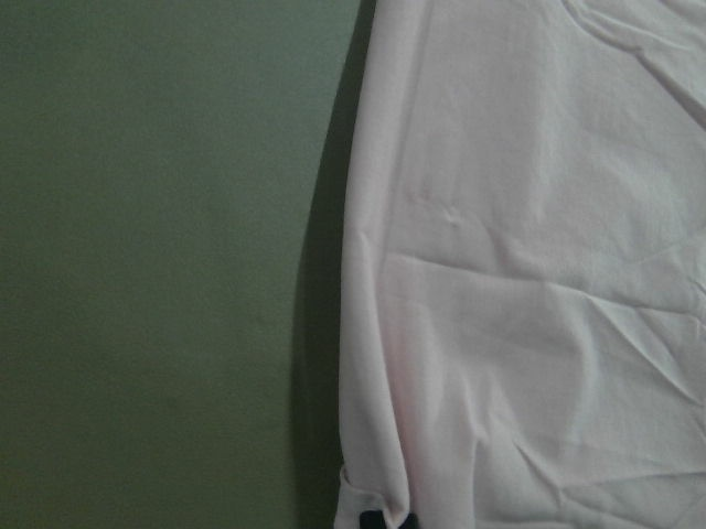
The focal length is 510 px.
Hey, which is nearer the camera, point 698,486 or point 442,428?
=> Point 442,428.
What's the as-the-crow-flies distance from point 536,227 to point 698,486?
=> 5.5 inches.
Depth ordering question: point 92,384 in front of point 545,53 relative to the camera?
=> Yes.
Need depth of point 3,445 from the camera.
=> 5.6 inches.
From the camera's point of view, is point 81,40 or point 536,227 farther away?
=> Point 536,227.
Estimate the real-world distance between point 545,53 and point 81,40.
=> 6.9 inches.
What is the Euclidean distance between point 92,384 and point 442,428?
=> 4.4 inches.
